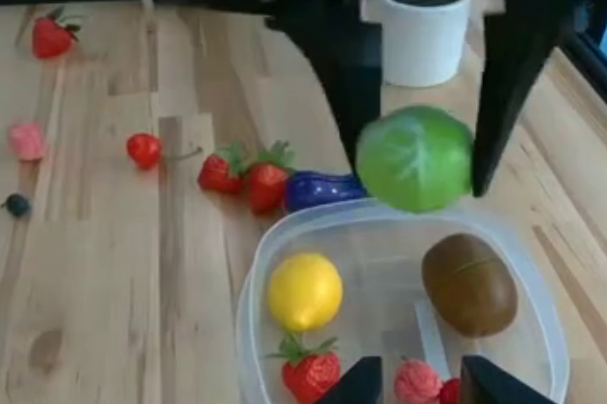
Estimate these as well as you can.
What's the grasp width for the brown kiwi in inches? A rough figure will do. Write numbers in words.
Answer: two inches
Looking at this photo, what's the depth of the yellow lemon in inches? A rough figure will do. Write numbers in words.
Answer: thirteen inches
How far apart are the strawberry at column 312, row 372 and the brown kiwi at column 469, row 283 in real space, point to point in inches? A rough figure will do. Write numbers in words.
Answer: four inches
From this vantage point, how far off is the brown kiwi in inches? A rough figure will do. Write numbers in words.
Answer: thirteen inches
